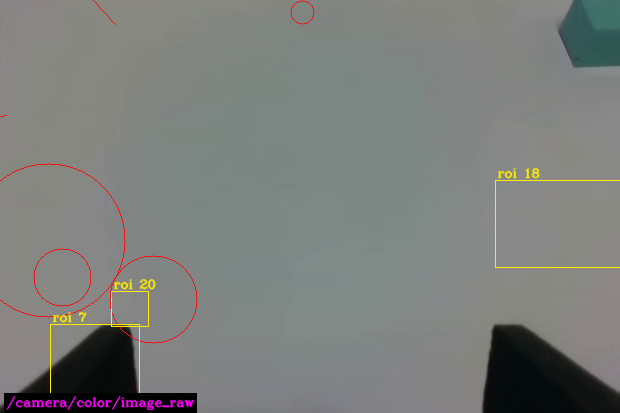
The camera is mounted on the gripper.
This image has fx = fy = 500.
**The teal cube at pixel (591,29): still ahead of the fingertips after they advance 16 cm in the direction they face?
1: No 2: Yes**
2: Yes

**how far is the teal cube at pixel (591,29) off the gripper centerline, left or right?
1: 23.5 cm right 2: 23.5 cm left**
1: 23.5 cm right

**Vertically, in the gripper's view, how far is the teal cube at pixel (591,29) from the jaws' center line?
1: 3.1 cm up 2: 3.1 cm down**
1: 3.1 cm up

